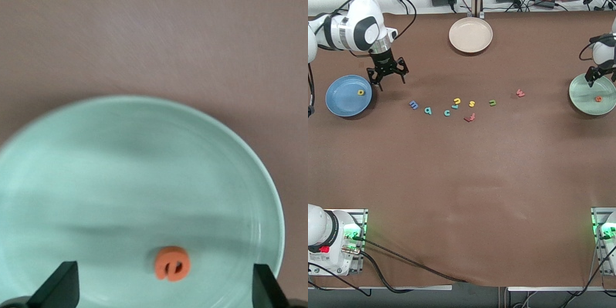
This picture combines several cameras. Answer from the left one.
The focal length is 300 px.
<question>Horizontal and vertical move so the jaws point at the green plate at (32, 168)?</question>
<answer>Correction is 8.4 centimetres left and 5.3 centimetres up.</answer>
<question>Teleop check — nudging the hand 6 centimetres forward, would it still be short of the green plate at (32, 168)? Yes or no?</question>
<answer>No.</answer>
